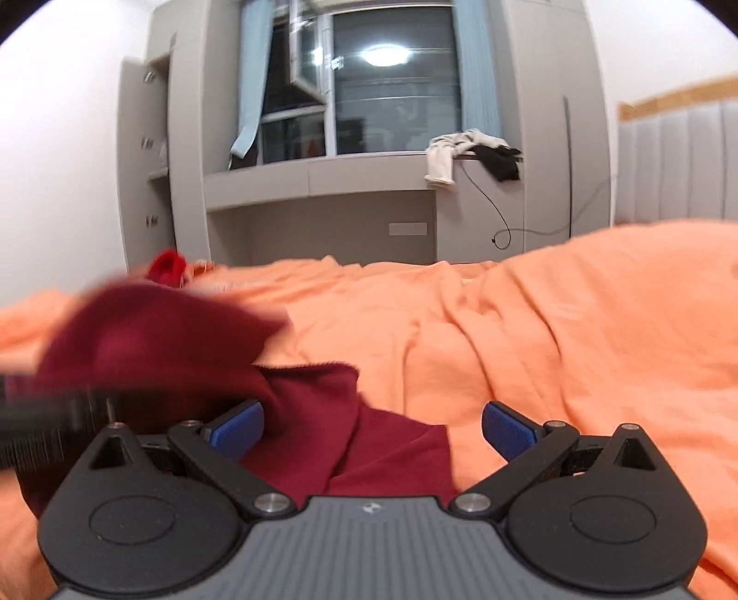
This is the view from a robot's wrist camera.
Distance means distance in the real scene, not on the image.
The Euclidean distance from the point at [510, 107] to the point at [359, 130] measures 120 cm.
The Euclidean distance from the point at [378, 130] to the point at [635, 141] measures 190 cm.
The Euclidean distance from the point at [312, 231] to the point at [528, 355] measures 216 cm.
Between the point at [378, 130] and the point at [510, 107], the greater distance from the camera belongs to the point at [378, 130].
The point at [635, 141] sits 84 cm from the camera.
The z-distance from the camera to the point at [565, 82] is 128 cm.
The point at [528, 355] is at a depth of 32 cm.
